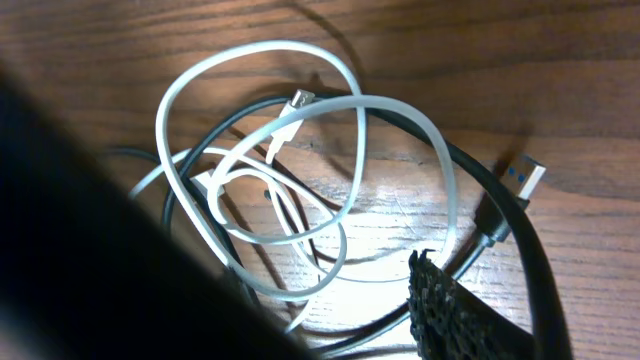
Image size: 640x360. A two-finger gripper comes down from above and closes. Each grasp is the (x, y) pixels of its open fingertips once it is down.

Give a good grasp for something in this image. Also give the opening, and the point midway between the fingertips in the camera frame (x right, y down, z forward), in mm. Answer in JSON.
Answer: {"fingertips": [[152, 85], [190, 122]], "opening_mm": 28, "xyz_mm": [-72, -37, 159]}

